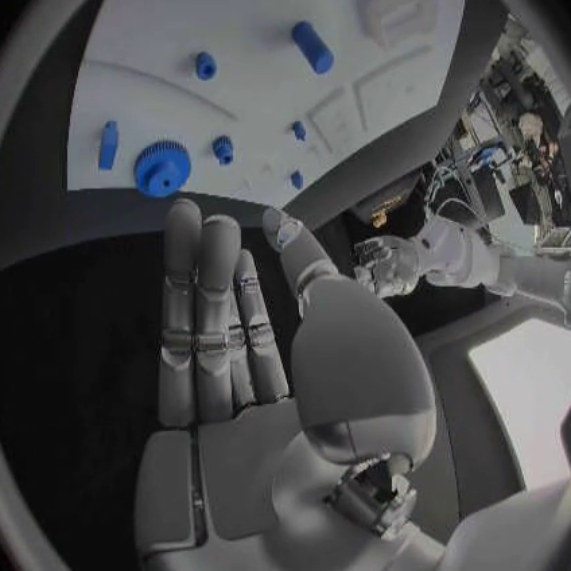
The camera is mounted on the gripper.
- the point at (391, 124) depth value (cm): 24.1
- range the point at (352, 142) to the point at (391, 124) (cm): 8.1
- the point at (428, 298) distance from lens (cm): 218.1
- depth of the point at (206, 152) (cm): 17.1
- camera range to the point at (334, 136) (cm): 23.4
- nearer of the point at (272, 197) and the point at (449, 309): point at (272, 197)
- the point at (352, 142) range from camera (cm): 26.4
